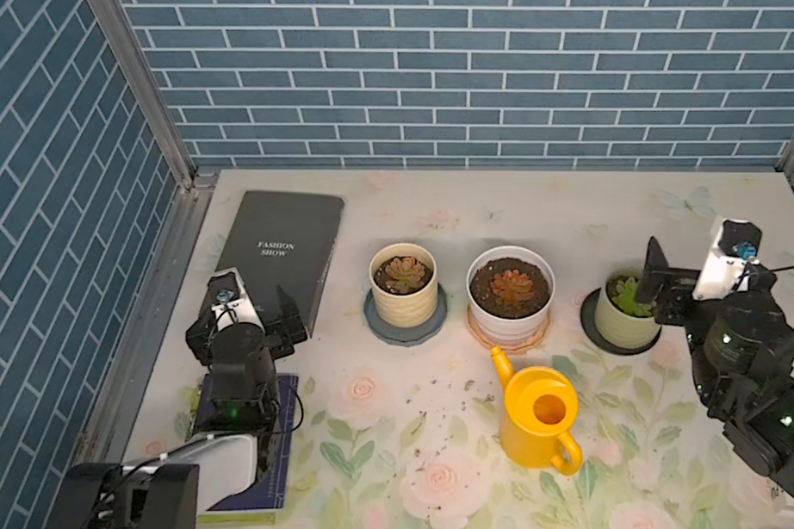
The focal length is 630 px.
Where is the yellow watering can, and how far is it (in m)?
(541, 402), 0.812 m
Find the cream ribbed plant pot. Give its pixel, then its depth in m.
(403, 275), 0.967 m
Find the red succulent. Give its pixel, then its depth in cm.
(514, 287), 93.5 cm
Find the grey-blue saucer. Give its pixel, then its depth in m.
(402, 336), 0.991 m
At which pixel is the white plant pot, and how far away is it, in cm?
(511, 286), 93.6 cm
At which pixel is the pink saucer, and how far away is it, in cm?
(541, 339), 99.2 cm
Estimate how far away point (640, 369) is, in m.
0.98
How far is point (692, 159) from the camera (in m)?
1.27
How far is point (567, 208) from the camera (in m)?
1.19
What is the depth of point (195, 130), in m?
1.20
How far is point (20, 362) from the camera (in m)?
0.80
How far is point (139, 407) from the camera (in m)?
0.93
